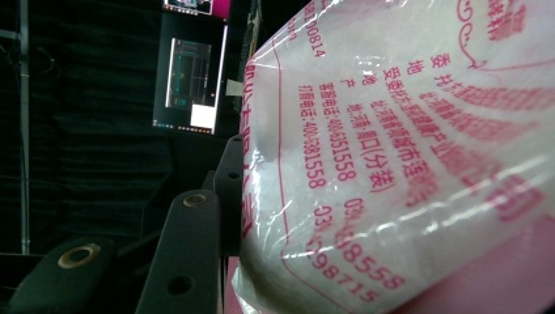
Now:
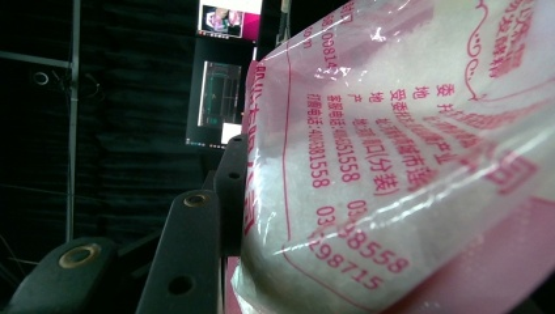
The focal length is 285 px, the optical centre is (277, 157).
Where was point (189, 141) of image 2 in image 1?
[156, 123]
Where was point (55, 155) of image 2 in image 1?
[4, 136]
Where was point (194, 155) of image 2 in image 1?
[162, 137]
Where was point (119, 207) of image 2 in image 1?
[82, 192]
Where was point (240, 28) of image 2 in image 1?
[209, 4]
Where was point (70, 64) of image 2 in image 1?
[17, 35]
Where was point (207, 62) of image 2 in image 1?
[175, 39]
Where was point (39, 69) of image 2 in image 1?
out of view
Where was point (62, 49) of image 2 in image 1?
[8, 17]
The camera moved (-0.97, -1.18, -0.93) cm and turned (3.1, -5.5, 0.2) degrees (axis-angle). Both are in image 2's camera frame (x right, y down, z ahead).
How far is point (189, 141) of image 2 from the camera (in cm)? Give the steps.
Same point in image 1: (156, 123)
Lens distortion: small
Without the rotation = (156, 123) rotated by (-3.1, 5.5, -0.2) degrees = (188, 140)
Disparity in x = 188 - 189 = -1 px, too small to triangulate
Depth by eye ~ 204.7 cm
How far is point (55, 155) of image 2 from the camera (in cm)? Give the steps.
Same point in image 1: (4, 136)
Lens distortion: small
Without the rotation = (4, 136) rotated by (-3.1, 5.5, -0.2) degrees = (53, 153)
Disparity in x = 53 - 55 = -2 px, too small to triangulate
Depth by eye ~ 228.8 cm
